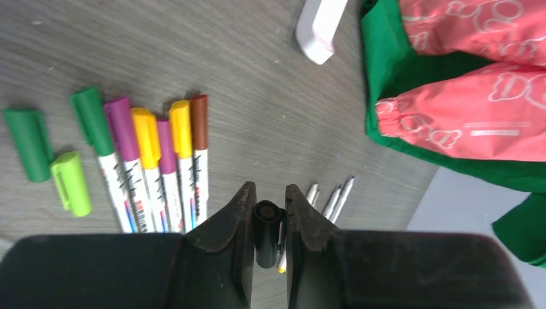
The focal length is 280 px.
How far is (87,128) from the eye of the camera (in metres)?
0.16

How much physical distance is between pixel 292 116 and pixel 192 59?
118mm

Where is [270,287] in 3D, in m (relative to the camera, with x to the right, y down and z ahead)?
(-0.003, 0.179, 0.380)

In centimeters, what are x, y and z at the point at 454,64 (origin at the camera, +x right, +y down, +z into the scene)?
(24.6, -12.4, 37.2)

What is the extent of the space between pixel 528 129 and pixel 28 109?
1.352 feet

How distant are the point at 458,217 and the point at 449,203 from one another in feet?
0.12

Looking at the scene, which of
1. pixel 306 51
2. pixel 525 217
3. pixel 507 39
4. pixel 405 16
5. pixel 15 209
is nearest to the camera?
pixel 15 209

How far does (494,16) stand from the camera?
0.26 m

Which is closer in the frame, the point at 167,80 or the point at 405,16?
the point at 167,80

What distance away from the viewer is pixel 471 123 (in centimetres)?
30.3

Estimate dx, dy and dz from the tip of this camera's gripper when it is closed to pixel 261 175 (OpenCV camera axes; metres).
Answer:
(-0.009, 0.001, 0.133)

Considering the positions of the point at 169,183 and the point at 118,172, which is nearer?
the point at 118,172

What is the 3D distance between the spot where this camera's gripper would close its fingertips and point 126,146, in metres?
0.10

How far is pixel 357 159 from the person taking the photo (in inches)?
15.65

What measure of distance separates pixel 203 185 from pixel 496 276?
21.4 cm

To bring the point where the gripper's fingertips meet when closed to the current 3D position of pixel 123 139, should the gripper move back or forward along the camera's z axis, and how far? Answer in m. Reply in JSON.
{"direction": "forward", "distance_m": 0.024}

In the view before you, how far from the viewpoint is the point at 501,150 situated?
0.984 feet

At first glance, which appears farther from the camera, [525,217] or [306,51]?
[525,217]

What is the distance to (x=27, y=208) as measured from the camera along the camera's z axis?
16.3 cm

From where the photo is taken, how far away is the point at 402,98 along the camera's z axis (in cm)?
33.3

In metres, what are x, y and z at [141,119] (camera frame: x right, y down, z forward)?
(-0.083, -0.023, 0.175)

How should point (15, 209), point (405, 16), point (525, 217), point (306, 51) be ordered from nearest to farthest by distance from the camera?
point (15, 209)
point (306, 51)
point (405, 16)
point (525, 217)

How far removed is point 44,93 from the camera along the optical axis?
5.83 inches

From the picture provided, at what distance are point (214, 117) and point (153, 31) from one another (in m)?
0.07

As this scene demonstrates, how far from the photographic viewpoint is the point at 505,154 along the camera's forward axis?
301mm

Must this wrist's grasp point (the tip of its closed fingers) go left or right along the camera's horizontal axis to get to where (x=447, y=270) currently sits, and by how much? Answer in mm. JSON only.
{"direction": "right", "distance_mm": 22}

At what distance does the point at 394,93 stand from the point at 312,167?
0.15 meters
